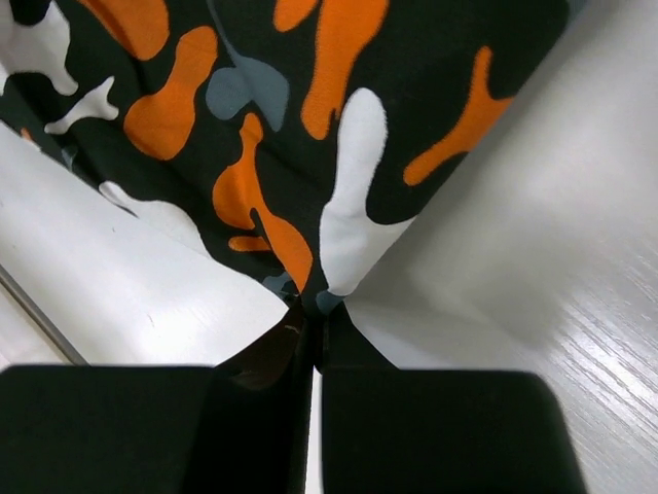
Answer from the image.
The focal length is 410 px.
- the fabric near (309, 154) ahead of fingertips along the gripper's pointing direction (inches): 0.6
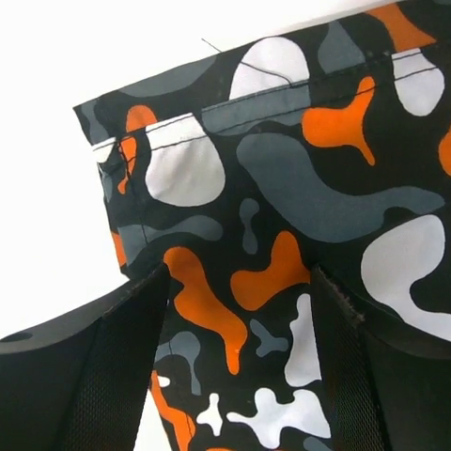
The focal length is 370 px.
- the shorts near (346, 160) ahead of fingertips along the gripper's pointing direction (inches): 0.9
